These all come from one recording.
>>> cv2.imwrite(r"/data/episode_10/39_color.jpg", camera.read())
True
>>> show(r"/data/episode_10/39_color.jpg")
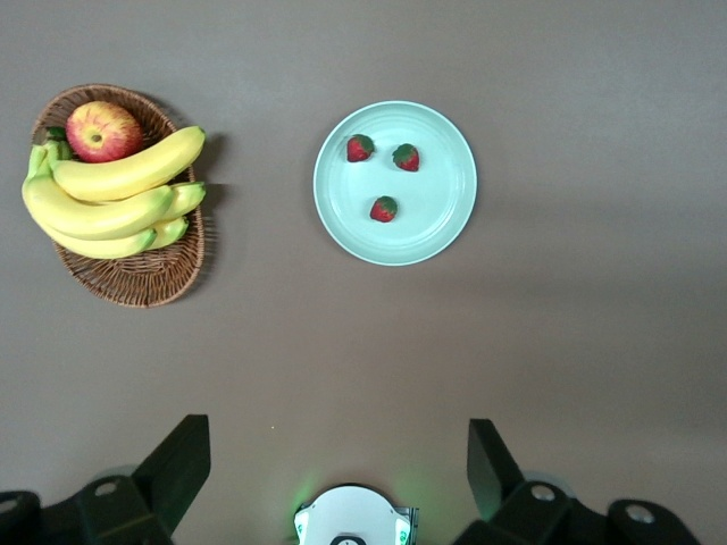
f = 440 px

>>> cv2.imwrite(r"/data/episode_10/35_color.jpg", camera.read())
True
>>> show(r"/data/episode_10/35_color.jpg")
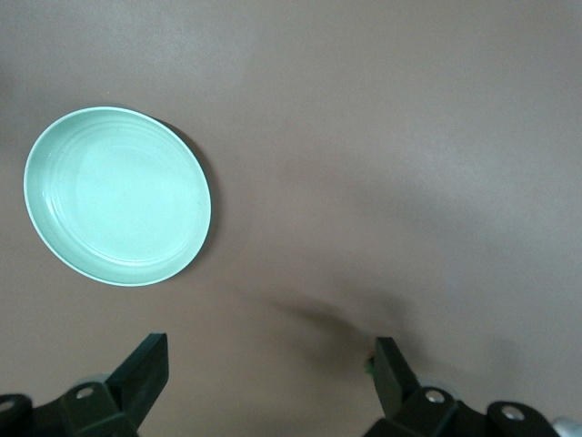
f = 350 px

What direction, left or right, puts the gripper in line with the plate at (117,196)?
left
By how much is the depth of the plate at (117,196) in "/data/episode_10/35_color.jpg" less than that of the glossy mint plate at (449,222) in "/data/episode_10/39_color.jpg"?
16.2 cm
